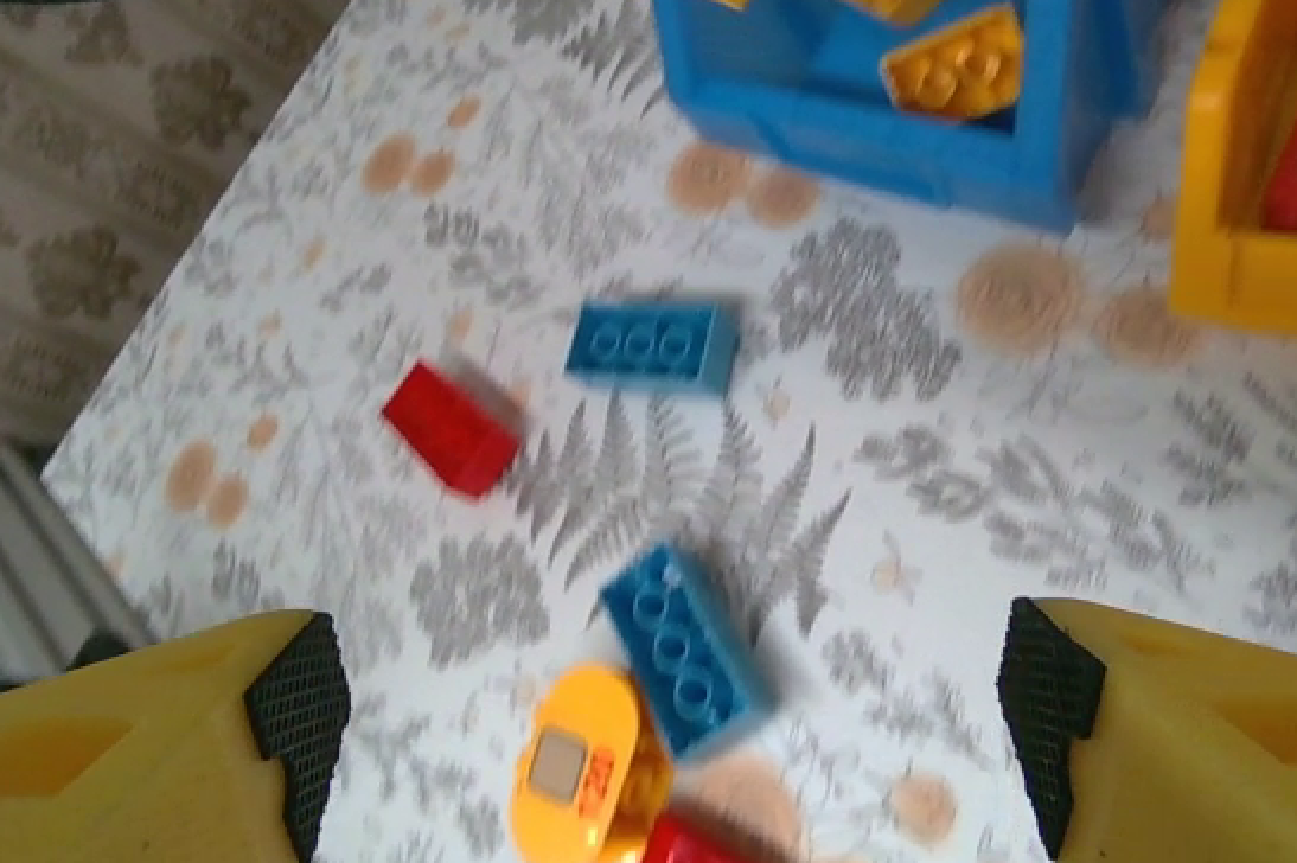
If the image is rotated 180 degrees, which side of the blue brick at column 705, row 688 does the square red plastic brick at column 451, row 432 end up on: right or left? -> Right.
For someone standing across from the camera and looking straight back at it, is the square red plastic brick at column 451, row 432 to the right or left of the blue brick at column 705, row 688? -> Right.
